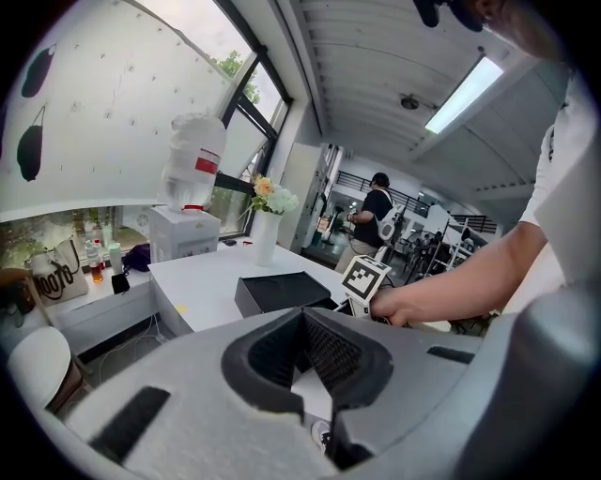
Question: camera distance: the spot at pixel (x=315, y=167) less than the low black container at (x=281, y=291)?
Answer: No

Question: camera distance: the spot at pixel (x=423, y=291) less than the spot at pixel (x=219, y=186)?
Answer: Yes

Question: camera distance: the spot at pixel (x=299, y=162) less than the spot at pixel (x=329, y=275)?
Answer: No

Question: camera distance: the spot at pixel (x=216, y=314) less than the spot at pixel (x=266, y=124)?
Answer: Yes

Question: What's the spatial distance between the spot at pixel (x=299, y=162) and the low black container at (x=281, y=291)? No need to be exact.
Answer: 71 inches

